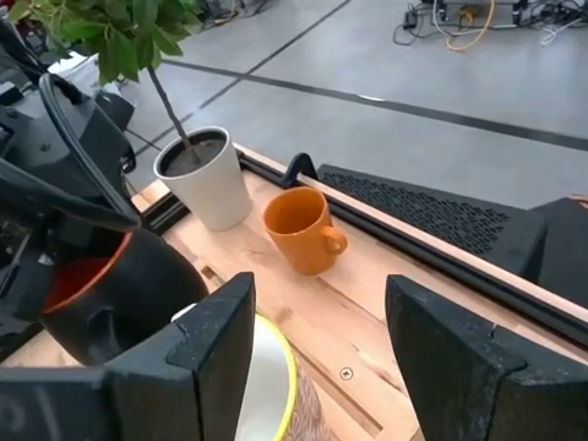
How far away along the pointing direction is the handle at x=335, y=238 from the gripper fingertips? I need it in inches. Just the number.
14.5
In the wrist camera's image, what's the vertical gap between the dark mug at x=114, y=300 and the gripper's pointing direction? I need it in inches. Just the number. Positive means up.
-2.8
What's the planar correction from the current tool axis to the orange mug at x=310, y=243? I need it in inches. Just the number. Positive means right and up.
[1.1, -5.8]
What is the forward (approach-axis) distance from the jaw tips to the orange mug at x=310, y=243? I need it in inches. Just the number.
14.8
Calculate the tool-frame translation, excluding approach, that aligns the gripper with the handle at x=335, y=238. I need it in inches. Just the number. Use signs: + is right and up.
[2.3, -5.5]
